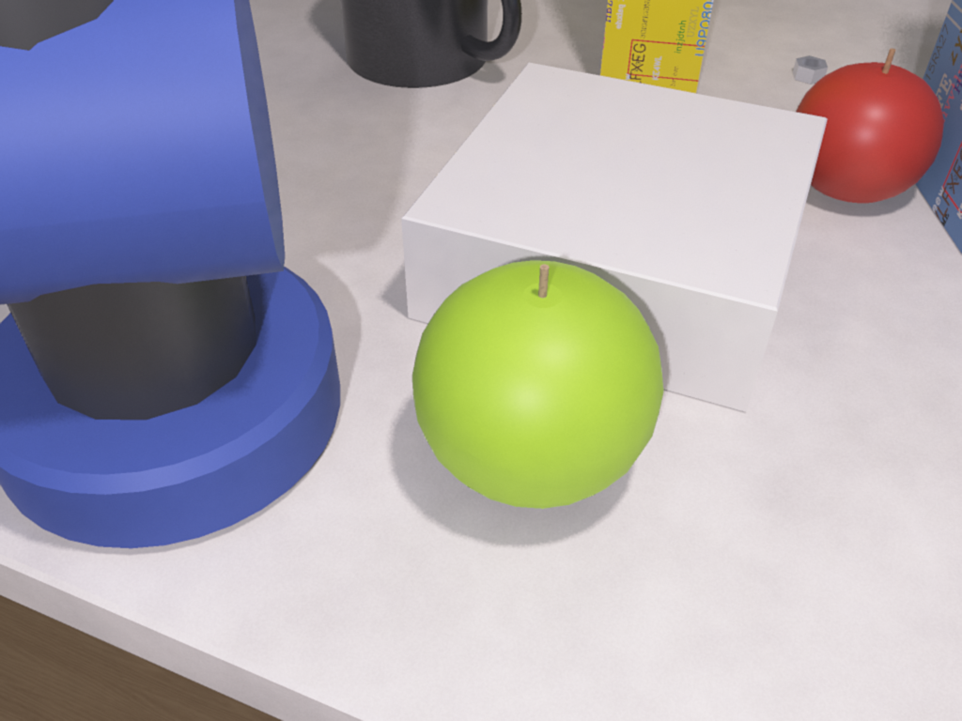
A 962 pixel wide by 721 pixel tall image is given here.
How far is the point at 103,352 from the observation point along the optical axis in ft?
0.819

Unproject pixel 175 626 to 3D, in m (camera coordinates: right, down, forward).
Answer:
(-0.089, 0.077, 0.259)

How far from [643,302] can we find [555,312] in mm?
65

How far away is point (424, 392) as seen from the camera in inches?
10.32

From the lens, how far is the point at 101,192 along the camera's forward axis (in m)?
0.205

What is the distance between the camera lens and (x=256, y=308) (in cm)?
30.7

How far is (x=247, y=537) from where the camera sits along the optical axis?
28.1 centimetres

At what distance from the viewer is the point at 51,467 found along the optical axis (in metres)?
0.256

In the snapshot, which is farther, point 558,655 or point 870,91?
point 870,91

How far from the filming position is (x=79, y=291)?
234 mm

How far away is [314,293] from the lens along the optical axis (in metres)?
0.317

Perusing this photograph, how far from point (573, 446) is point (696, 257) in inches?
3.78

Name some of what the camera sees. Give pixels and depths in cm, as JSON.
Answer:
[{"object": "box", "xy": [629, 211], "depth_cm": 32.4}]

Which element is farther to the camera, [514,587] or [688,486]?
[688,486]

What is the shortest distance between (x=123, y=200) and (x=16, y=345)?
115 mm

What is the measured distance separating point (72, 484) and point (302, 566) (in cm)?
7.0

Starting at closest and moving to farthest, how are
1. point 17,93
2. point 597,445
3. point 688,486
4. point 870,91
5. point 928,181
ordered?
point 17,93 → point 597,445 → point 688,486 → point 870,91 → point 928,181

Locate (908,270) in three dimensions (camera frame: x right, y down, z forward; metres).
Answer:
(0.182, -0.038, 0.379)
